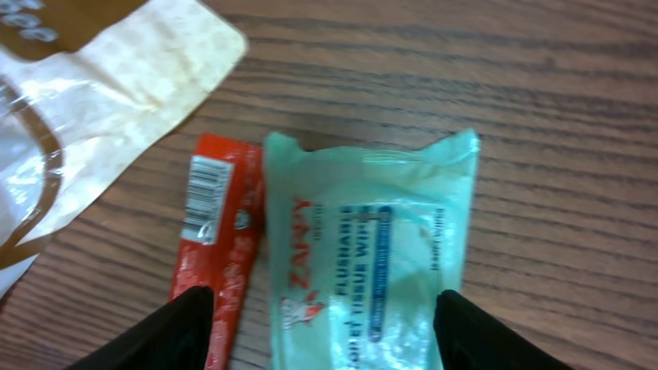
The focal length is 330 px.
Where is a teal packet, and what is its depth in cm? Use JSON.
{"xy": [368, 206], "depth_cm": 10.9}
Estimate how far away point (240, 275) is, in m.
0.13
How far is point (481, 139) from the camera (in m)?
0.14
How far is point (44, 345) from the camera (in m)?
0.14
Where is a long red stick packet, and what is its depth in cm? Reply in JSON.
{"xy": [222, 226], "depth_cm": 12.8}
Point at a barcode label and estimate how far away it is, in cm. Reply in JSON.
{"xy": [211, 171], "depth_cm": 13.0}
